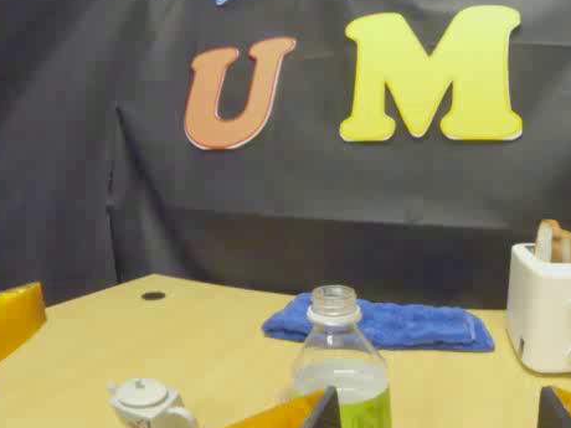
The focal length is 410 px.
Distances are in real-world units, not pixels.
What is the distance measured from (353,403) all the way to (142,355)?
451mm

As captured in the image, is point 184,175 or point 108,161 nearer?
point 184,175

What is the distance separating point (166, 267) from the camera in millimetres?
1142

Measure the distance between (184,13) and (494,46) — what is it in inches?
39.40

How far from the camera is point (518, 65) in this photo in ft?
1.927

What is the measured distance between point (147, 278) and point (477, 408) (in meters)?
0.893

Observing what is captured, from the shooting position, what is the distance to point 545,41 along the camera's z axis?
1.816 feet

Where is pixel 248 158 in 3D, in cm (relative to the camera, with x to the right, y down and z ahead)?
(-9.3, -14.6, 94.5)

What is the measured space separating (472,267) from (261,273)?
0.485 m

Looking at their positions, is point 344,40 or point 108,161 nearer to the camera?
point 344,40

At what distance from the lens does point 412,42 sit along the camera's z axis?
0.711 meters

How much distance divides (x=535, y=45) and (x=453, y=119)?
23.1 cm

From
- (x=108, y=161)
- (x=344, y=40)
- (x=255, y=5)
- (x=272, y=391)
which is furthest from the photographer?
(x=108, y=161)

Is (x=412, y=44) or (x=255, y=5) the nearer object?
(x=412, y=44)

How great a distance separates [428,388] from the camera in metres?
0.419

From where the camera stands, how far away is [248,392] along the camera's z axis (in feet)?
1.442

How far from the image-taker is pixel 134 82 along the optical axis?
1244 millimetres

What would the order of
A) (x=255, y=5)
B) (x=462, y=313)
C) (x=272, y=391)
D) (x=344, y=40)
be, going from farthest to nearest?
(x=255, y=5)
(x=344, y=40)
(x=462, y=313)
(x=272, y=391)

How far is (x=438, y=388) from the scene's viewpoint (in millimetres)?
415

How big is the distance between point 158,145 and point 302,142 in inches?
20.03

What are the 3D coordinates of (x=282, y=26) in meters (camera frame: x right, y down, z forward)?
(-0.050, -0.526, 0.921)

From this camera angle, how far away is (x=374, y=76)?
0.761 m

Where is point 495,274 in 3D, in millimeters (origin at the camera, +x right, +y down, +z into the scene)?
(373, 128, 638)
